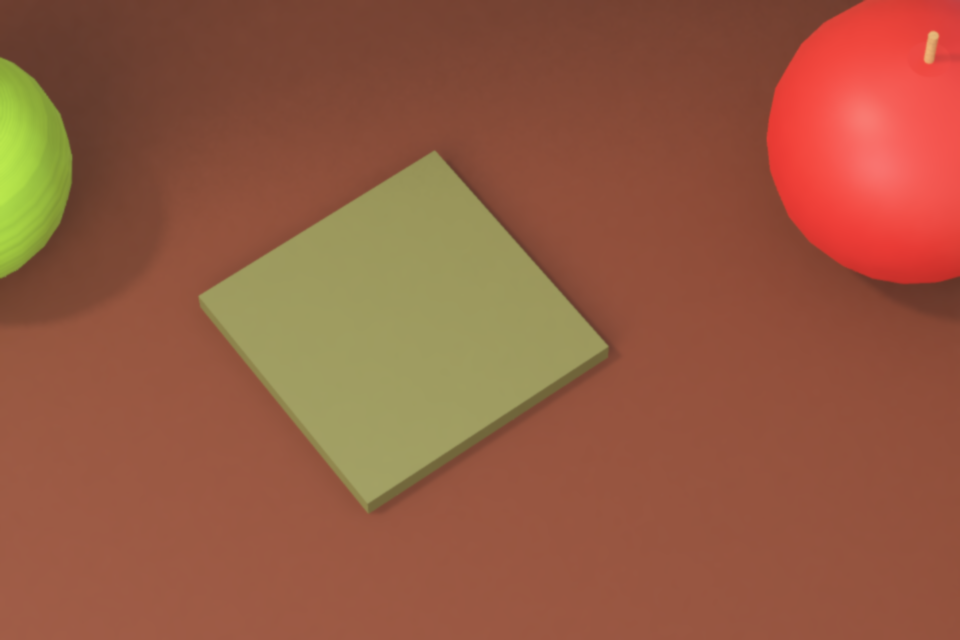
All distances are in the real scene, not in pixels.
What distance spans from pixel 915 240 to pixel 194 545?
0.199 metres

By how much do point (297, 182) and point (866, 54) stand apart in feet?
0.537

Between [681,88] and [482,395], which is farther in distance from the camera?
[681,88]

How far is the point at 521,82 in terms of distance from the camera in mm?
875

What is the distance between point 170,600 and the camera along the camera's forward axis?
79.4 centimetres

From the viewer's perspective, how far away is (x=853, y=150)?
31.08 inches

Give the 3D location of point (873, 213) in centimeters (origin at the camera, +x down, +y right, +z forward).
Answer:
(-2.7, 9.9, 79.2)

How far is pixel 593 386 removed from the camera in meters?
0.824

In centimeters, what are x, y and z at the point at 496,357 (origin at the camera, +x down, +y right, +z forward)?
(1.0, 0.4, 82.3)

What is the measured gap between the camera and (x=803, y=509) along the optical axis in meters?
0.805

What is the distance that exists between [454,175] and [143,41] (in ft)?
0.331

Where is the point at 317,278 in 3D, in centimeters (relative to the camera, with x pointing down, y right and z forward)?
(-1.1, -4.3, 83.6)

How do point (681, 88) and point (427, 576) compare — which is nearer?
point (427, 576)

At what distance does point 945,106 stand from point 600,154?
4.47 inches

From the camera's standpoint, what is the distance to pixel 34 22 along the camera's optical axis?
88.8cm

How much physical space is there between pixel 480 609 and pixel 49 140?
6.49 inches

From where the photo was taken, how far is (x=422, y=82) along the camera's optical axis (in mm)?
875

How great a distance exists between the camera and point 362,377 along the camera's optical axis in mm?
820

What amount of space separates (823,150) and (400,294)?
120 mm

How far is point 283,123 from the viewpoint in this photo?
0.869 meters
